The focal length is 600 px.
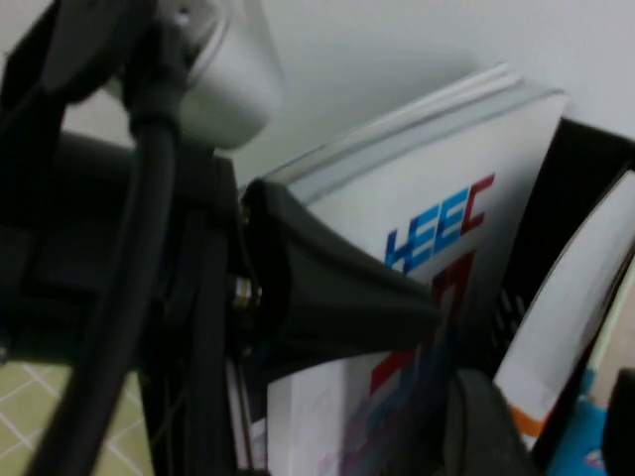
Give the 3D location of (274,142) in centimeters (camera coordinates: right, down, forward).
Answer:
(-3.2, -9.3, 54.0)

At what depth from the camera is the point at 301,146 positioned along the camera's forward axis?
532 mm

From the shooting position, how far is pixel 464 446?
0.09 meters

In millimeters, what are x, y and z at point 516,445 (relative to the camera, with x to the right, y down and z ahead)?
(30, 29, 87)

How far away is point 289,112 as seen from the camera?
0.52m

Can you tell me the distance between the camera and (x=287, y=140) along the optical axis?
534 millimetres

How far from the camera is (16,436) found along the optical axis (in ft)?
1.49

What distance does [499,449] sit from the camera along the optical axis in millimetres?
85

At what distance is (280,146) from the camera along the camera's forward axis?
539 millimetres

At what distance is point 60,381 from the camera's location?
19.73 inches

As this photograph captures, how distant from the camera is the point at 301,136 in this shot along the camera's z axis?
0.53m
